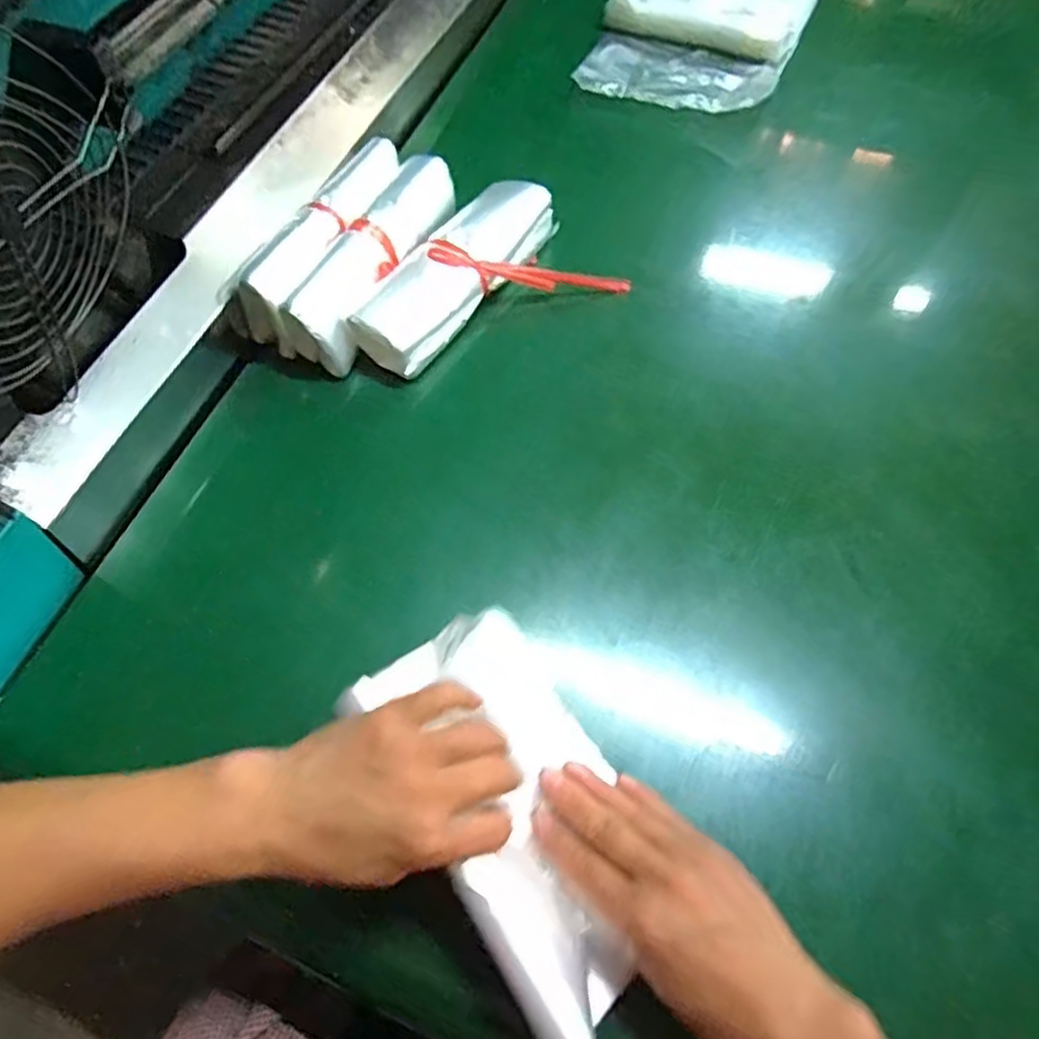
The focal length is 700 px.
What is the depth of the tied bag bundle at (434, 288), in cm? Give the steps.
Edge pixels: (541, 185), (371, 361)
Real size ≈ 20.3 cm
Apparent size = sqrt((541 - 371)^2 + (361 - 185)^2) = 245 px
Depth = focal length * real size / apparent size = 700 * 20.3 / 245 = 58.0 cm
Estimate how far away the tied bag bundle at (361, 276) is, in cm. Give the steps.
Edge pixels: (436, 156), (305, 358)
Real size ≈ 20.0 cm
Apparent size = sqrt((436 - 305)^2 + (358 - 156)^2) = 241 px
Depth = focal length * real size / apparent size = 700 * 20.0 / 241 = 58.1 cm
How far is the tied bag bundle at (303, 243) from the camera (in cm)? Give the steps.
Edge pixels: (376, 137), (246, 336)
Real size ≈ 19.8 cm
Apparent size = sqrt((376 - 246)^2 + (336 - 137)^2) = 238 px
Depth = focal length * real size / apparent size = 700 * 19.8 / 238 = 58.2 cm
